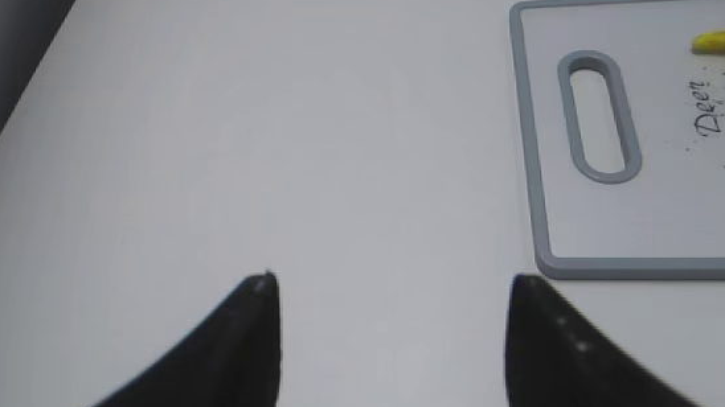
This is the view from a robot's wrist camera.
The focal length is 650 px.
**What's the camera's distance to the cutting board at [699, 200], in centimetres?**
37.4 cm

**How far do I shift left or right to line up with the cutting board, in centimetres?**
17.8 cm right

